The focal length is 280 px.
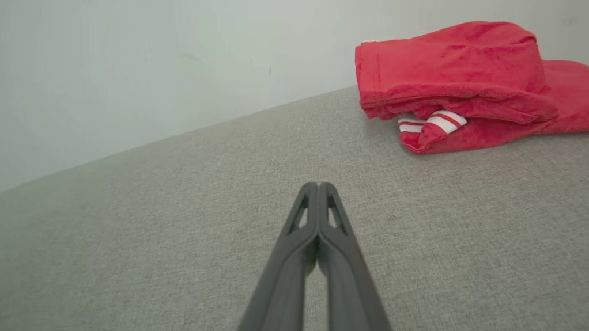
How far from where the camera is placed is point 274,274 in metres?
0.070

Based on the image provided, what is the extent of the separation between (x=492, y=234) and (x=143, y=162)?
16.38 inches

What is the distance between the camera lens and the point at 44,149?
0.808m

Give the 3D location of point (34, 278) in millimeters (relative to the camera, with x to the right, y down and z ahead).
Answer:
(-245, 106, 286)

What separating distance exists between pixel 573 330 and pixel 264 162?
0.841 ft

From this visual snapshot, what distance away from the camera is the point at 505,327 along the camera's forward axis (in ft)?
0.446

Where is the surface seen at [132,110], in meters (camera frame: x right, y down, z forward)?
(-0.397, -0.136, 0.728)

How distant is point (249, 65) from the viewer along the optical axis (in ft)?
2.157

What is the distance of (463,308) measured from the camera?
14.8cm

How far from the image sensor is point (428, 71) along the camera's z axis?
0.226m

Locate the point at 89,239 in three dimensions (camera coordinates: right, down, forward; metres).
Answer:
(-0.204, 0.074, 0.302)

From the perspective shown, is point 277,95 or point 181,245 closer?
point 181,245

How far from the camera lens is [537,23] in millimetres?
596

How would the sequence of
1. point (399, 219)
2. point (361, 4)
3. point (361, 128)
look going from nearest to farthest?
1. point (399, 219)
2. point (361, 128)
3. point (361, 4)

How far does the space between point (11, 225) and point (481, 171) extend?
1.880 feet

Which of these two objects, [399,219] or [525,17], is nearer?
[399,219]

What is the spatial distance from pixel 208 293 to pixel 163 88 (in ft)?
2.013

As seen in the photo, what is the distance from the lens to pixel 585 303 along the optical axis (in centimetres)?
13.0

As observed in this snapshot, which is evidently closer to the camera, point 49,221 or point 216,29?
point 49,221

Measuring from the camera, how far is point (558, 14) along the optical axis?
58.1 cm

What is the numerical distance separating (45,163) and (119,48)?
44.2 cm

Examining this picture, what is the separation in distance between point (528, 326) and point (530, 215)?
0.071 m

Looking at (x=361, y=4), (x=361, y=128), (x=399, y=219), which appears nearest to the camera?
(x=399, y=219)
